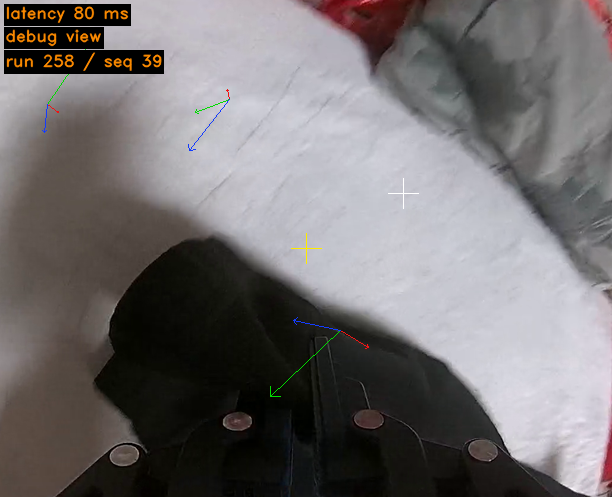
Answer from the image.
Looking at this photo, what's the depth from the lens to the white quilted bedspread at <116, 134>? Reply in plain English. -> Roughly 0.215 m from the viewpoint.
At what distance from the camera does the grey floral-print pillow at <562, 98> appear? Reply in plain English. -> It's 0.293 m away.
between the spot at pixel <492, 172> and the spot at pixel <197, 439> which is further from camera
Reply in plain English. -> The farther one is the spot at pixel <492, 172>.
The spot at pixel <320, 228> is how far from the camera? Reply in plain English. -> I'd say 0.270 m.
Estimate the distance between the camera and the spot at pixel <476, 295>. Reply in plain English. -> Around 0.340 m.
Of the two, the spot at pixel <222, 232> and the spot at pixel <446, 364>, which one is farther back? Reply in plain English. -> The farther one is the spot at pixel <446, 364>.
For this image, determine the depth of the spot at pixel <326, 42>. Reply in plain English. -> Maybe 0.377 m.
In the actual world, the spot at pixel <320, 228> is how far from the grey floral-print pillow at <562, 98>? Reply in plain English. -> About 0.293 m.
